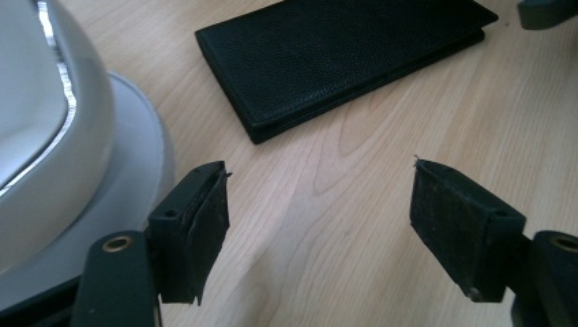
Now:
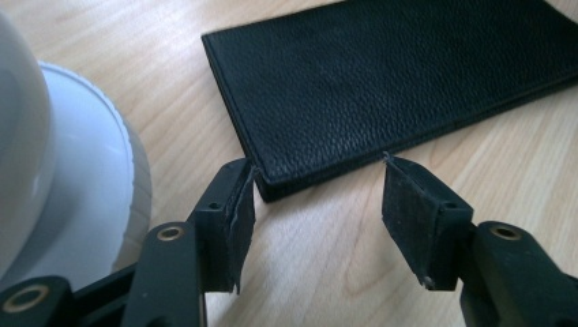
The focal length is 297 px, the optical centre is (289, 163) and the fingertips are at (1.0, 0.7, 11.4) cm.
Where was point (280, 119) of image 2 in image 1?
[258, 85]
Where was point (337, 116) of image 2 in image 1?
[298, 79]
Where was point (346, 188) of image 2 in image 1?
[310, 130]
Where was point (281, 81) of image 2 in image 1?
[257, 59]
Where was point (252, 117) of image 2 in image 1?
[239, 85]
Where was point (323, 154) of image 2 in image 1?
[290, 104]
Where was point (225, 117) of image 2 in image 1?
[219, 91]
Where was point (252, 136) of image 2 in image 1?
[240, 97]
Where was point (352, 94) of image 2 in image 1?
[308, 63]
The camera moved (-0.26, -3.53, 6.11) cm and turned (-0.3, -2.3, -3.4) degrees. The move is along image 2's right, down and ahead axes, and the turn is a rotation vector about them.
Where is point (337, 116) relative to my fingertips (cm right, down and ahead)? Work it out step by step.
Match in image 1: (298, 79)
Lens distortion: small
Without the rotation = (298, 79) rotated by (0.3, 2.3, 3.4) degrees = (315, 78)
Parallax in y = 78 - 116 = -38 px
Pixels from centre = 78 - 163 = -85 px
Depth = (focal length · move down - pixels from centre · move ahead) / parallax = (297 · (-3.53) - (-85) · 6.11) / (-38) = (-1048.41 - (-519.35)) / (-38) = -529.06 / (-38) = 13.9 cm
Right of the camera = (x - centre x) · depth / focal length = (337 - 289) · 13.9 / 297 = 2.2 cm
Down from the camera = (y - centre y) · depth / focal length = (116 - 163) · 13.9 / 297 = -2.2 cm
From the fingertips = (right, down, depth) - fingertips = (2.2, -2.2, 13.9) - (1.0, 0.7, 11.4) = (1.2, -2.9, 2.5) cm
Between the fingers? no
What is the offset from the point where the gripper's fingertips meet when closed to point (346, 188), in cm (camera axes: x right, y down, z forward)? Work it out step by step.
Match in image 1: (310, 130)
Lens distortion: small
Without the rotation = (310, 130) rotated by (0.3, 2.3, 3.4) degrees = (324, 130)
Parallax in y = 130 - 188 = -58 px
Pixels from centre = 130 - 163 = -33 px
Depth = (focal length · move down - pixels from centre · move ahead) / parallax = (297 · (-3.53) - (-33) · 6.11) / (-58) = (-1048.41 - (-201.63)) / (-58) = -846.78 / (-58) = 14.6 cm
Right of the camera = (x - centre x) · depth / focal length = (346 - 289) · 14.6 / 297 = 2.8 cm
Down from the camera = (y - centre y) · depth / focal length = (188 - 163) · 14.6 / 297 = 1.2 cm
From the fingertips = (right, down, depth) - fingertips = (2.8, 1.2, 14.6) - (1.0, 0.7, 11.4) = (1.8, 0.5, 3.2) cm
Between the fingers? no
